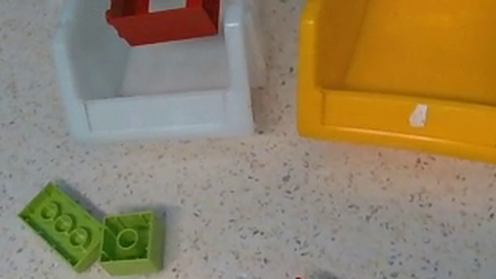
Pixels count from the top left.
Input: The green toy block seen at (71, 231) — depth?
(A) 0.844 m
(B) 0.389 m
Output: (B)
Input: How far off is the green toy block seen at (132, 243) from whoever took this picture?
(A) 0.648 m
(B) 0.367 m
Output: (B)
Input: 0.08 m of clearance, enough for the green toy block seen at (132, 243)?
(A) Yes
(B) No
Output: (A)
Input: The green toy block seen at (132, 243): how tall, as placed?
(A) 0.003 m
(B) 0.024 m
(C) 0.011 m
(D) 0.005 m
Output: (B)
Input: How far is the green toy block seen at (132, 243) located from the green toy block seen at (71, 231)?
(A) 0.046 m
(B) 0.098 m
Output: (A)
